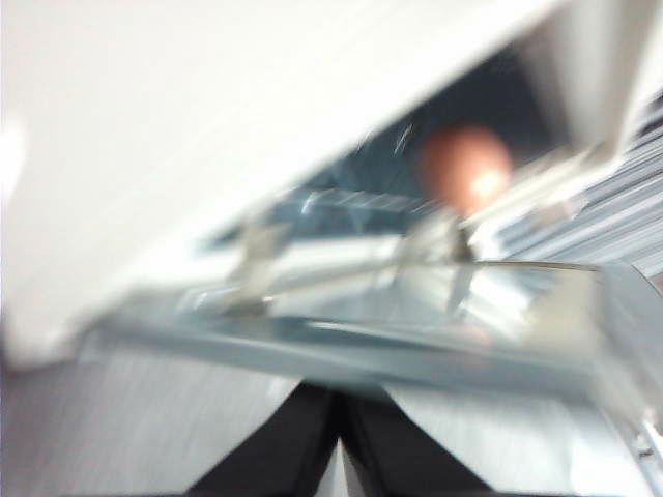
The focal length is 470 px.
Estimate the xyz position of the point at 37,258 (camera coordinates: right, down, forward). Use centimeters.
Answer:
(-8.1, 0.2, 12.6)

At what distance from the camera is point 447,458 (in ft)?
0.234

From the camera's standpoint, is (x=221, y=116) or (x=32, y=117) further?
(x=32, y=117)

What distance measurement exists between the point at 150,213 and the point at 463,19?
79 mm

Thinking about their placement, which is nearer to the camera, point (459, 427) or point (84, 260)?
point (84, 260)

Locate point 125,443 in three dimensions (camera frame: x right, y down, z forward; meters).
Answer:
(-0.083, 0.076, 0.184)

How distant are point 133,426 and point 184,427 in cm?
2.5

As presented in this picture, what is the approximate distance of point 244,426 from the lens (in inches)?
9.29

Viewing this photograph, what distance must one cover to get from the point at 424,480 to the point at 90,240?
0.098m

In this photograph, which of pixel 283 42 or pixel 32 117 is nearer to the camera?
pixel 283 42

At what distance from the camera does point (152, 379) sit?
20.5cm

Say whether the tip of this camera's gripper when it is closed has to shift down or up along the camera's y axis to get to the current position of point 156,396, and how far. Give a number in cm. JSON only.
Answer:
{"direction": "down", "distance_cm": 3.4}

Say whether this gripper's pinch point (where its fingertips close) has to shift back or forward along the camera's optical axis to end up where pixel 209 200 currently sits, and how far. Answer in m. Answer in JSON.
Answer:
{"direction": "back", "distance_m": 0.017}

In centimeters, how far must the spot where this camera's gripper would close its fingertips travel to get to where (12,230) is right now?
9.6

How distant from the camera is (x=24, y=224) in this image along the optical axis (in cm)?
12.6

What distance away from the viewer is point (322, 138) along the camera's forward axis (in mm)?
95

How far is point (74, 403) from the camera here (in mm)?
175

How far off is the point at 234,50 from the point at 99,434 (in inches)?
6.09

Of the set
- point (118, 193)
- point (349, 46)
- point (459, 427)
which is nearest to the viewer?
point (349, 46)

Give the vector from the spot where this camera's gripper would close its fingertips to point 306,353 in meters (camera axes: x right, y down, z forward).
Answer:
(-0.010, -0.003, -0.003)

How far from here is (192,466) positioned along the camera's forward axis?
203 mm

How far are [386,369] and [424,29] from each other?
9.1 centimetres

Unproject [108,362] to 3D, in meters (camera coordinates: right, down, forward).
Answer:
(-0.094, 0.046, 0.192)

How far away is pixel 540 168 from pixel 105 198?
30.4cm

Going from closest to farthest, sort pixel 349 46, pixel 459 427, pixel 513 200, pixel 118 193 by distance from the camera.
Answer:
1. pixel 349 46
2. pixel 118 193
3. pixel 513 200
4. pixel 459 427

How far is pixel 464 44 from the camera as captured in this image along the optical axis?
8.3cm

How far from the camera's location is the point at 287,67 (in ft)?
0.289
